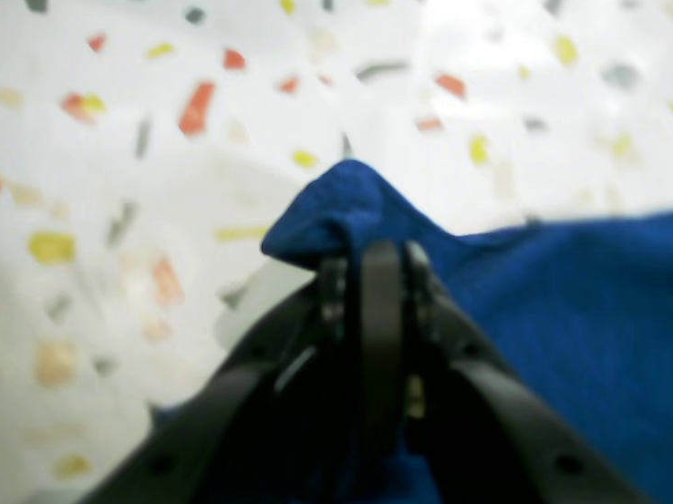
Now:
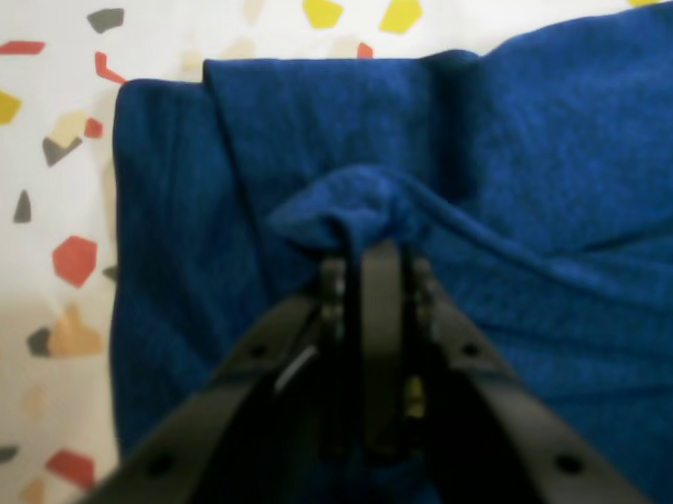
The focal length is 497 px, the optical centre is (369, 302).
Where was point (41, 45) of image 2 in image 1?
out of view
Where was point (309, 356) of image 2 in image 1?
on the gripper
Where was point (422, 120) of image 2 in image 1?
out of view
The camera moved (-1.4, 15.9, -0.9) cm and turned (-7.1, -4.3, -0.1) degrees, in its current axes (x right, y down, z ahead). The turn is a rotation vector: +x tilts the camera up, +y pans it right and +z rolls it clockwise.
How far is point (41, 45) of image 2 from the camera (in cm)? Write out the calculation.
In image 1: out of view, so can't triangulate
Depth by eye: about 14.7 cm
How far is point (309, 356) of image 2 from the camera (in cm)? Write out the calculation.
In image 1: it moves with the camera, so can't triangulate
Depth by eye: about 8.9 cm
